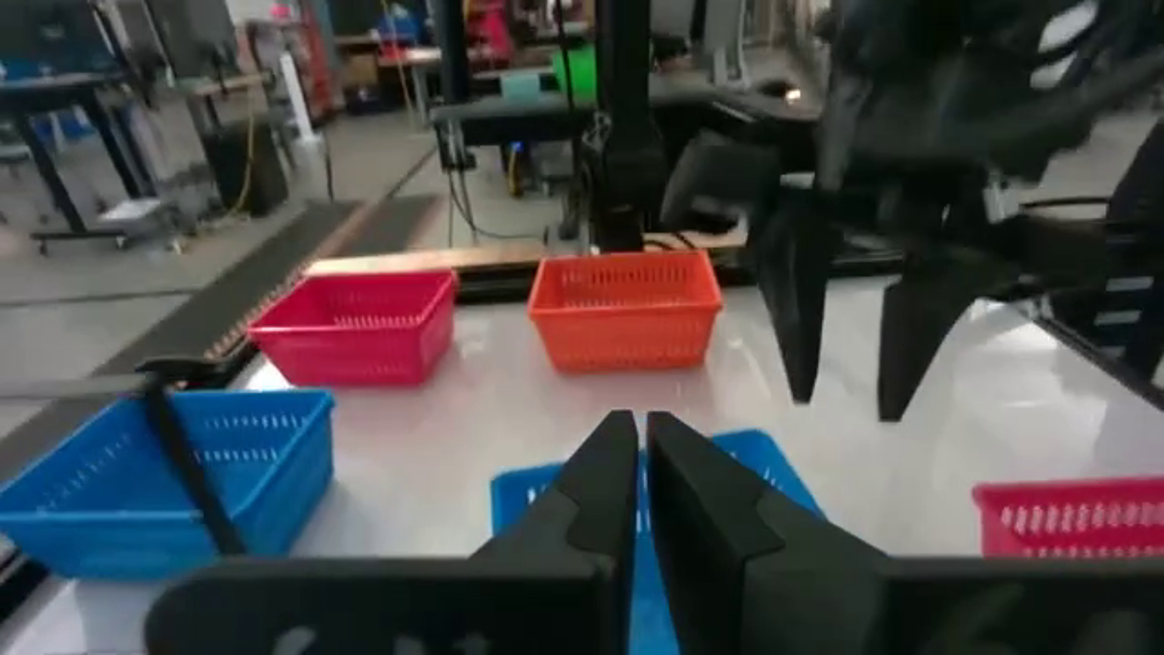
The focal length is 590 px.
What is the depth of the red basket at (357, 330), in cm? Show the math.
Actual span ≈ 16.1 cm
Opposite edges: (250, 328), (451, 328)
Apparent span = 451 − 250 = 201 px
Depth = focal length × actual span ÷ apparent span = 590 × 16.1 ÷ 201 = 47.3 cm
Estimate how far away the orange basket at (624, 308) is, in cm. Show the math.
Actual span ≈ 14.7 cm
Opposite edges: (530, 316), (721, 307)
Apparent span = √((721 − 530)² + (316 − 307)²) = 191 px
Depth = focal length × actual span ÷ apparent span = 590 × 14.7 ÷ 191 = 45.4 cm
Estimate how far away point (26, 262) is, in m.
3.20
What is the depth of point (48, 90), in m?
3.00
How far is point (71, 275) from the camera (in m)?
2.98
